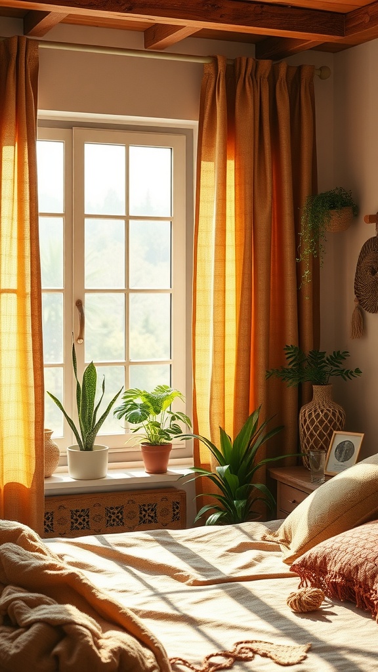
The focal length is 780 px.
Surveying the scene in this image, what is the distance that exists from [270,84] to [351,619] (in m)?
2.87

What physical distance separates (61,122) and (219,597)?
8.74 ft

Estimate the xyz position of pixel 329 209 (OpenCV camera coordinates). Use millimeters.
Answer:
(723, -655, 4016)

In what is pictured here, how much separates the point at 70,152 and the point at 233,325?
4.09 ft

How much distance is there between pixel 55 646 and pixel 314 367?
259 centimetres

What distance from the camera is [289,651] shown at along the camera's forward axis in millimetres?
1942

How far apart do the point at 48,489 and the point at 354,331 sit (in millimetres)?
1757

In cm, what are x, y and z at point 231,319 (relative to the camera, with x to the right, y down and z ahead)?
(23, -9, 409)

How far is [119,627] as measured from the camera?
6.19ft

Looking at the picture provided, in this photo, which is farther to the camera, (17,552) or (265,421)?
(265,421)

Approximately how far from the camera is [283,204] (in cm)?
411

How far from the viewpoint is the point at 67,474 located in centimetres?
396

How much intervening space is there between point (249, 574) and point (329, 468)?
1292 mm

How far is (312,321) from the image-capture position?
4.21 m

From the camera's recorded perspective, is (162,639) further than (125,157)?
No

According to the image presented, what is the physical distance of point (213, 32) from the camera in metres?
4.00

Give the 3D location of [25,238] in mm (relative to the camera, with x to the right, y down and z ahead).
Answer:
(-771, -459, 3664)

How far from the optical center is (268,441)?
13.7ft

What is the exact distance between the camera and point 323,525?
2613 mm

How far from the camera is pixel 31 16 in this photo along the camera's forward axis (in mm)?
3633
